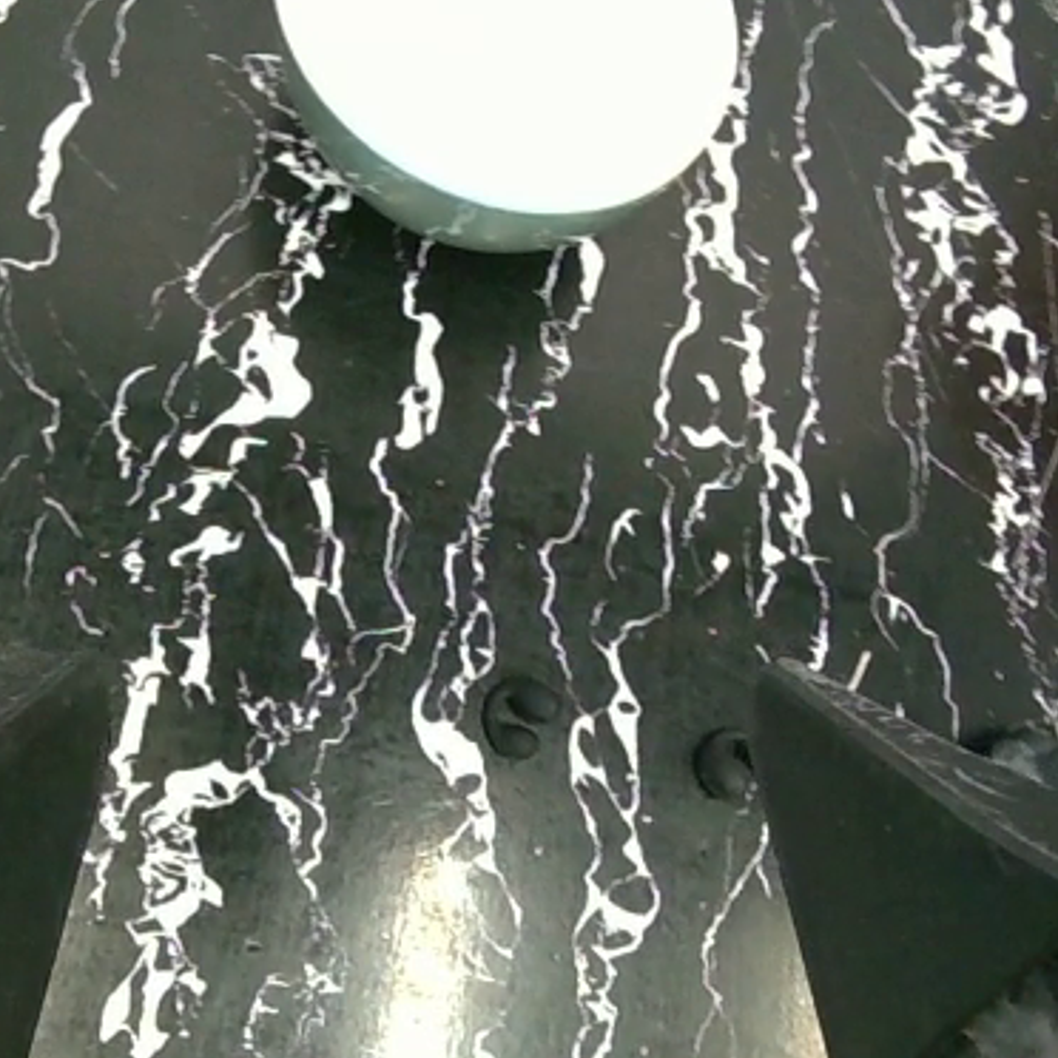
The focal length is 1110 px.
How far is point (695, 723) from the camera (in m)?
0.39
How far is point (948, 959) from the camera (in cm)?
9.1
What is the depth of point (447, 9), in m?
0.35
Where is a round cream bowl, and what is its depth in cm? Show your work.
Location: (504, 9)
Opposite edges: (285, 42), (738, 42)
Size in pixels = 738 - 285 = 453 px
Actual size ≈ 15.1 cm
Depth = focal length × actual size / size in pixels = 1110 × 15.1 / 453 = 37.0 cm
